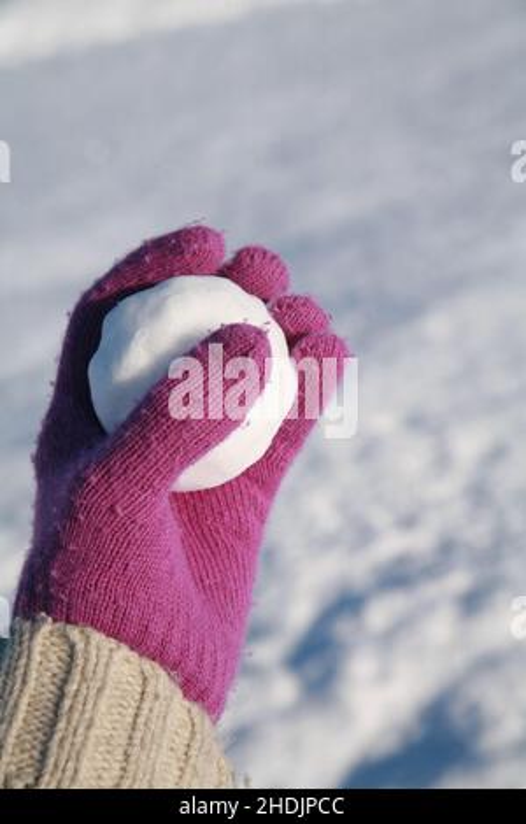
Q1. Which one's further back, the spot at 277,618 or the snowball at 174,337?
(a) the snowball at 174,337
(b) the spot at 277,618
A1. (b)

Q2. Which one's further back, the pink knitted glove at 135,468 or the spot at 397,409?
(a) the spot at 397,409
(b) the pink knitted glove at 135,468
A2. (a)

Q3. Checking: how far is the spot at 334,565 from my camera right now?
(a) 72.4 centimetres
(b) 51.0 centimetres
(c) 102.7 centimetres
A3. (a)

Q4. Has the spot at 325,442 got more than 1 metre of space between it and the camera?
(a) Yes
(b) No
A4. (b)

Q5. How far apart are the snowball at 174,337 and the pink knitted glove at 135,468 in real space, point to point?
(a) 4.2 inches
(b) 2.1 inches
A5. (b)

